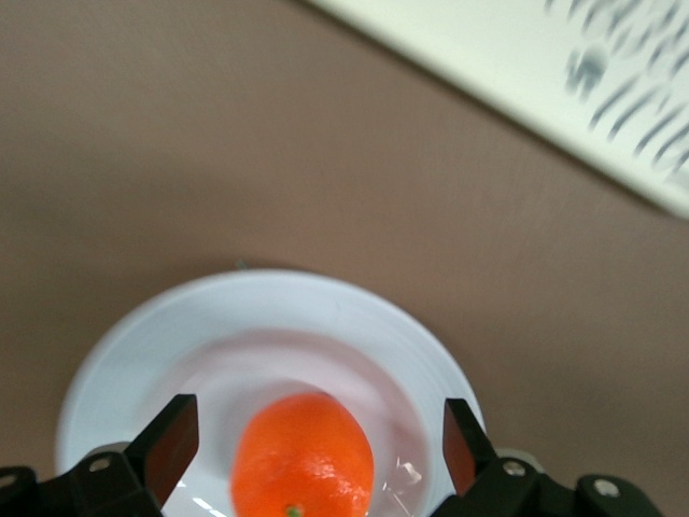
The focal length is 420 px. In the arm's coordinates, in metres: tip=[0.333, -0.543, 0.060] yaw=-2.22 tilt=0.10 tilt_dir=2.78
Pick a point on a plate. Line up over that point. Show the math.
Plate: at (242, 339)
Where the gripper would land: (325, 362)
Gap right in the picture ~ -0.043 m
Gap up in the picture ~ 0.012 m
Picture right, in the arm's axes = (cos(yaw), sin(yaw)) = (cos(-2.22), sin(-2.22)) = (-0.605, -0.797)
Picture up, in the arm's axes = (-sin(yaw), cos(yaw)) = (0.797, -0.605)
Move = gap right * picture right + gap up * picture up = -0.043 * (-0.605, -0.797) + 0.012 * (0.797, -0.605) = (0.036, 0.027) m
Target = tip + move = (0.333, -0.543) + (0.036, 0.027) = (0.369, -0.516) m
Distance to move = sqrt(0.036**2 + 0.027**2) = 0.045 m
Lined up already (within 0.02 m)? 0.045 >= 0.02, so no
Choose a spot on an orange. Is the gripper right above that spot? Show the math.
Orange: at (305, 457)
Where the gripper would land: (325, 362)
Gap right in the picture ~ -0.008 m
Gap up in the picture ~ -0.025 m
Picture right, in the arm's axes = (cos(yaw), sin(yaw)) = (cos(-2.22), sin(-2.22)) = (-0.605, -0.797)
Picture up, in the arm's axes = (-sin(yaw), cos(yaw)) = (0.797, -0.605)
Move = gap right * picture right + gap up * picture up = -0.008 * (-0.605, -0.797) + (-0.025) * (0.797, -0.605) = (-0.015, 0.022) m
Target = tip + move = (0.333, -0.543) + (-0.015, 0.022) = (0.318, -0.521) m
Distance to move = sqrt((-0.015)**2 + 0.022**2) = 0.027 m
Lined up (within 0.02 m)? 0.027 >= 0.02, so no
